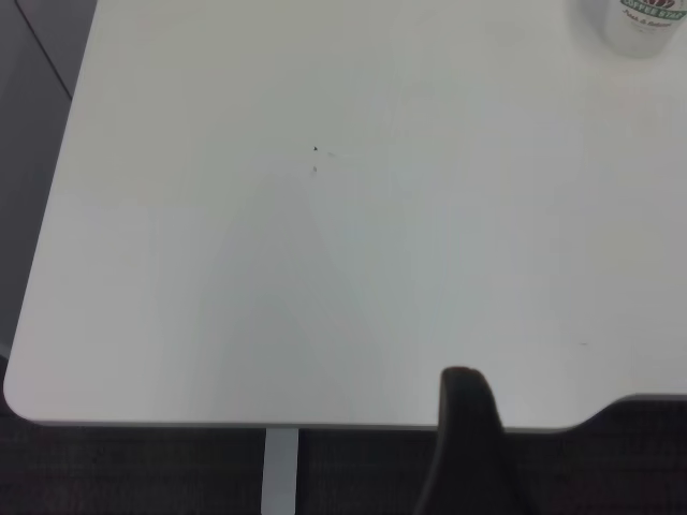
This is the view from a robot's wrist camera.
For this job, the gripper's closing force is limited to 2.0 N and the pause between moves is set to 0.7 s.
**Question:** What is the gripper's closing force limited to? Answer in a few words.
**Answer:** 2.0 N

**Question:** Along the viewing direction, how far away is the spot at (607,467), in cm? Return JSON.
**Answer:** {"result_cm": 121.6}

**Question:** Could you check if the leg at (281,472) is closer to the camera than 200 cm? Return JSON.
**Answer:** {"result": true}

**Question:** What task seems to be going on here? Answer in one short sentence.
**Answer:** The task isn't clear, as the photo mostly shows an empty gripper by a nearly bare white table.

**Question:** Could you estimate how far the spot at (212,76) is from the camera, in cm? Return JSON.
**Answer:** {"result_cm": 60.7}

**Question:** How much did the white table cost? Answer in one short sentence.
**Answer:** The photo can't tell us what the table cost.

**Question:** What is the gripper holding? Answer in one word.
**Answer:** Nothing

